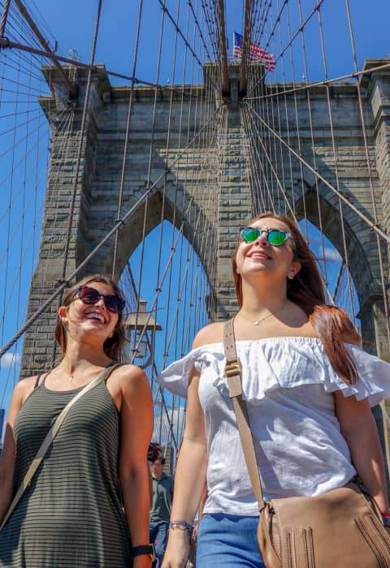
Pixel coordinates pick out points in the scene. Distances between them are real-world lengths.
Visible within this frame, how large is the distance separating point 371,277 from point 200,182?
11.4ft

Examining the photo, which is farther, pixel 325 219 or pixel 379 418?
pixel 325 219

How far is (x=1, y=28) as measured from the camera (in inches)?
158

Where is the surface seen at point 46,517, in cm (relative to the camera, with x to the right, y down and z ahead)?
(-37, 58, 140)

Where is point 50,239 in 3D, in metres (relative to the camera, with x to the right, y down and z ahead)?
(-2.43, -0.75, 9.55)

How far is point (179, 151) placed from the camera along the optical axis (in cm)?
1048

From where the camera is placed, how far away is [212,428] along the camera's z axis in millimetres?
1379

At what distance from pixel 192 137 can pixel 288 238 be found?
368 inches

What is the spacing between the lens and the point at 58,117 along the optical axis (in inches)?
407

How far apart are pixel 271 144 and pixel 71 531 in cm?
959

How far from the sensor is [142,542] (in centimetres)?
145

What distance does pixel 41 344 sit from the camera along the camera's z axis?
8.84 m

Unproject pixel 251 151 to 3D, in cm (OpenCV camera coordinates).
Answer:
(94, -221, 945)

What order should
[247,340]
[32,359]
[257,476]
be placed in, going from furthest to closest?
1. [32,359]
2. [247,340]
3. [257,476]

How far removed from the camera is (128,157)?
10.7 m

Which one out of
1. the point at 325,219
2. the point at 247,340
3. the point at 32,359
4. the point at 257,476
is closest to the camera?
the point at 257,476

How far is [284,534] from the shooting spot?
3.59 ft

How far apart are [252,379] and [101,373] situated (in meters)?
0.57

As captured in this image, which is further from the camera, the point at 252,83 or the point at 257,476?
the point at 252,83

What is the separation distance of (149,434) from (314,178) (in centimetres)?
919

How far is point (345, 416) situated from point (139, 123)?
10242 mm

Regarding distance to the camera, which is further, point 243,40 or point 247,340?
point 243,40

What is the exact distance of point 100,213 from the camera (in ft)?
34.1
